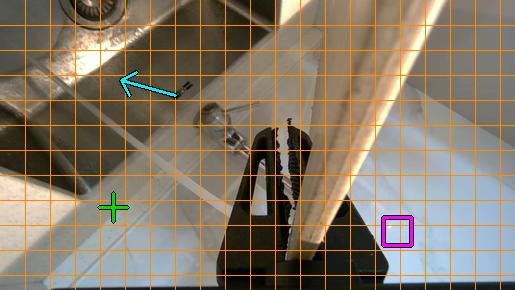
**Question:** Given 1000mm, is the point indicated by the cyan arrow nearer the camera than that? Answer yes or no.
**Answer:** yes

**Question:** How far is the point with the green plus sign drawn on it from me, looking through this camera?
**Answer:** 501mm

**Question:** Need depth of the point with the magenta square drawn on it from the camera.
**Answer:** 533mm

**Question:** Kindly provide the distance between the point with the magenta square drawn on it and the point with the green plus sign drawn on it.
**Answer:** 578mm

